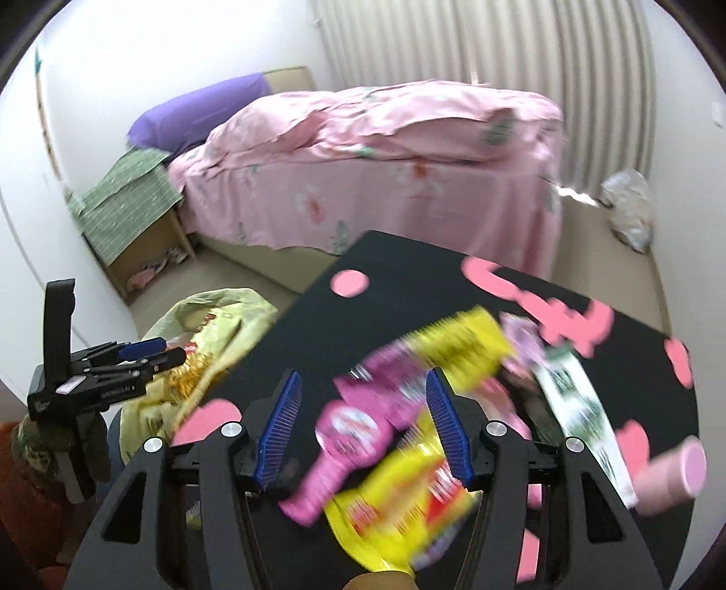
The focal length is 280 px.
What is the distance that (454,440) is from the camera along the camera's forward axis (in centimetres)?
7.7

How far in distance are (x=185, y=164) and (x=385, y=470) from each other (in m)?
1.662

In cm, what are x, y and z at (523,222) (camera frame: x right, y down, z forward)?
(26.7, -13.8, 40.1)

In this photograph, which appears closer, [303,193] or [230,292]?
[230,292]

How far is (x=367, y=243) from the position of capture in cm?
38.0

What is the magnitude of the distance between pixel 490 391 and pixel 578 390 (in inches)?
3.36

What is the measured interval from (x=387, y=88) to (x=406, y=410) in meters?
0.946

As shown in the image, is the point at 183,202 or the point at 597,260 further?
the point at 183,202

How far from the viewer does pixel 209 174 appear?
929mm

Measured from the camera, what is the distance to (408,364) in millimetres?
210

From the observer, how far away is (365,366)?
225 mm

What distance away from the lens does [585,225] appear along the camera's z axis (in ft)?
4.007

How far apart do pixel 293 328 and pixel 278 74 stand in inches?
96.61

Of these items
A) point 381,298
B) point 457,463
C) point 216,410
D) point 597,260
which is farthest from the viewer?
point 597,260

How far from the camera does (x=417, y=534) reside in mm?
124

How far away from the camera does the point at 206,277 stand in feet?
4.585

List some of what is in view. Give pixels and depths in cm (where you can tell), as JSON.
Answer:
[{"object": "green cloth", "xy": [131, 204], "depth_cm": 108.8}, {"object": "yellow wrapper", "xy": [408, 513], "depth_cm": 13.6}, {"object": "crumpled plastic bag", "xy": [630, 208]}, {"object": "pink wrapper", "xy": [358, 422], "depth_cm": 18.9}, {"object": "black table", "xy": [385, 272], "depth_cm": 33.2}, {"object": "pink bottle", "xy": [671, 472]}]

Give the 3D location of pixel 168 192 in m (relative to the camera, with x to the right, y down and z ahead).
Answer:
(-1.081, -0.624, 1.187)
